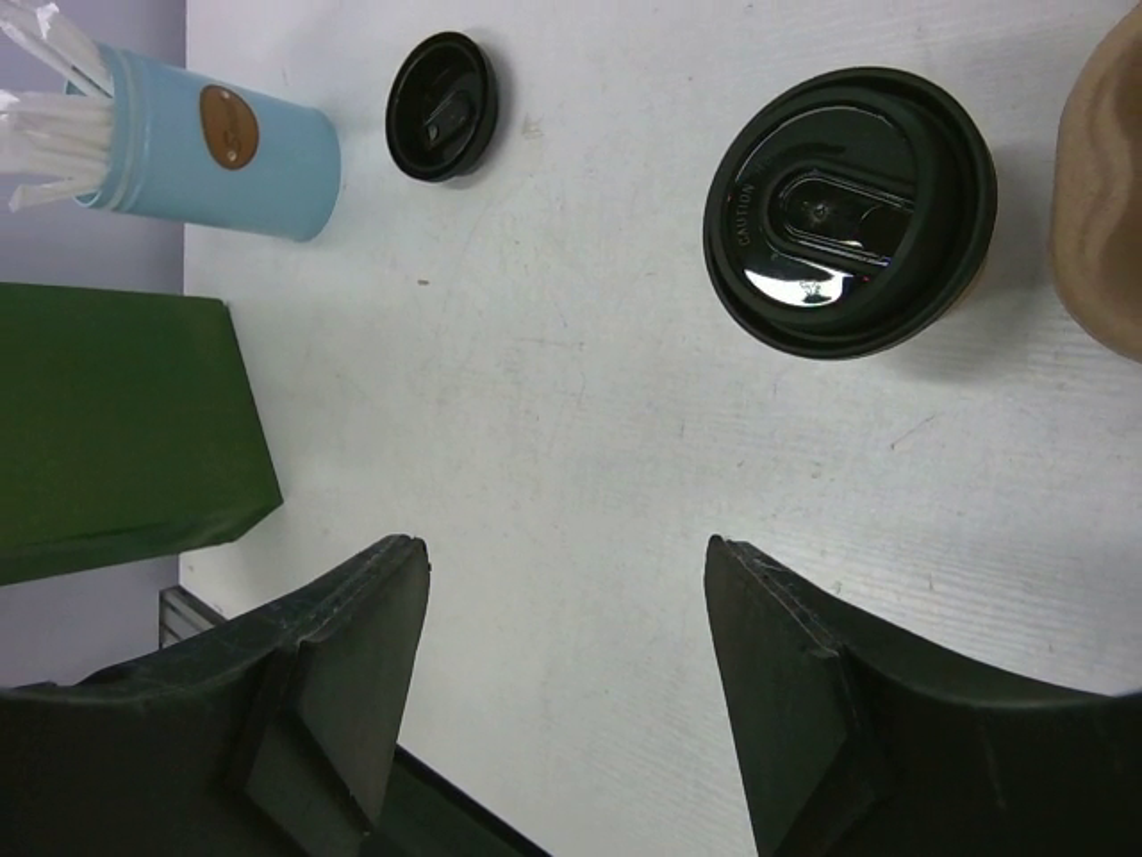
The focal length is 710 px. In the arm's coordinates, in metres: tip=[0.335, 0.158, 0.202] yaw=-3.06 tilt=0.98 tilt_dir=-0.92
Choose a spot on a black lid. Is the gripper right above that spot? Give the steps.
Black lid: at (850, 206)
Going straight down, the gripper lands at: (850, 435)
Gap right in the image ~ 0.027 m
Gap up in the image ~ 0.078 m
Image right, in the arm's axes = (cos(yaw), sin(yaw)) = (cos(-3.06), sin(-3.06)) = (-0.997, -0.082)
Image up, in the arm's axes = (-sin(yaw), cos(yaw)) = (0.082, -0.997)
Move = gap right * image right + gap up * image up = 0.027 * (-0.997, -0.082) + 0.078 * (0.082, -0.997) = (-0.021, -0.080) m
Goal = tip + move = (0.335, 0.158) + (-0.021, -0.080) = (0.314, 0.078) m
Length of the move = sqrt((-0.021)**2 + (-0.080)**2) = 0.083 m
Lined up (within 0.02 m)? 0.083 >= 0.02, so no
